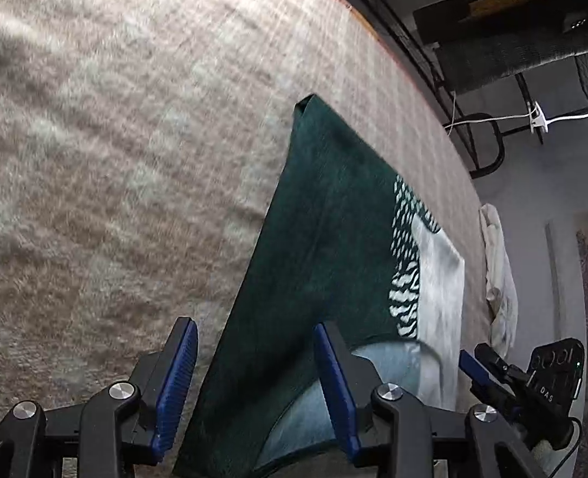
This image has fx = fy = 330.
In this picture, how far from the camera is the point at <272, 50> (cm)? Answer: 23.2 centimetres
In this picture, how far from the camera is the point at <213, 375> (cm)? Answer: 13.8 centimetres
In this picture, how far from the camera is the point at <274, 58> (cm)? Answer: 23.1 centimetres
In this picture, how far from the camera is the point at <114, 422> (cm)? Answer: 6.0 centimetres
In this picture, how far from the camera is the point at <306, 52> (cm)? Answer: 26.6 centimetres
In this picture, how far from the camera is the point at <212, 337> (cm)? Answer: 14.5 centimetres
